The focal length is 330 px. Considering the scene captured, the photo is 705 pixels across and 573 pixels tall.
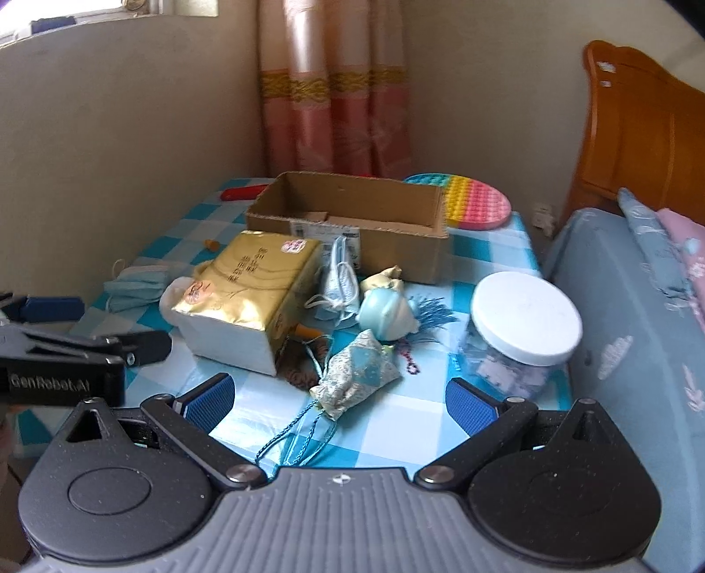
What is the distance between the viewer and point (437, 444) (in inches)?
8.68

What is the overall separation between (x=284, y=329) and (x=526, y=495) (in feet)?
0.764

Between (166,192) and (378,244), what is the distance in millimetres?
354

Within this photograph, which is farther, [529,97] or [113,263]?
[529,97]

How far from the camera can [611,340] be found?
1.824 ft

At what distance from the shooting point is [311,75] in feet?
1.608

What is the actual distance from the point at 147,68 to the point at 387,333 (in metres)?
0.479

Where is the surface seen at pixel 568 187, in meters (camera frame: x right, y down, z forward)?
(0.848, -0.432, 0.968)

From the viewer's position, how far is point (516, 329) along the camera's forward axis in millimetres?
214

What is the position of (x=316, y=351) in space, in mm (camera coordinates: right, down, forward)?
(-23, 41, 272)

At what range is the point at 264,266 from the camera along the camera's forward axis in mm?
284

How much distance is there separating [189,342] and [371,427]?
0.174 m

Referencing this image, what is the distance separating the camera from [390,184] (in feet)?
1.352

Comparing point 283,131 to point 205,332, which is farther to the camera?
point 283,131

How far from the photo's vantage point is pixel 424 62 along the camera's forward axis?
860 mm

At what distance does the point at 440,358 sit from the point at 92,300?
42.7cm

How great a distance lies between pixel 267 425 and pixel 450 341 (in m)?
0.179

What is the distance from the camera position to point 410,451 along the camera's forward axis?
0.218m

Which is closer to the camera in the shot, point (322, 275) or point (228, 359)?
point (228, 359)

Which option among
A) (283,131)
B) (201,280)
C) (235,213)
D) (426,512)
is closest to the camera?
(426,512)

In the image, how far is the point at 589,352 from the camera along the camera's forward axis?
64.4 centimetres

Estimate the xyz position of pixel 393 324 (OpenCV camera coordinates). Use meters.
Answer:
(0.042, 0.019, 0.270)

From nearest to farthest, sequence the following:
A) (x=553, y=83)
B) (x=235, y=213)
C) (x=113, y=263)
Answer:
(x=113, y=263)
(x=235, y=213)
(x=553, y=83)
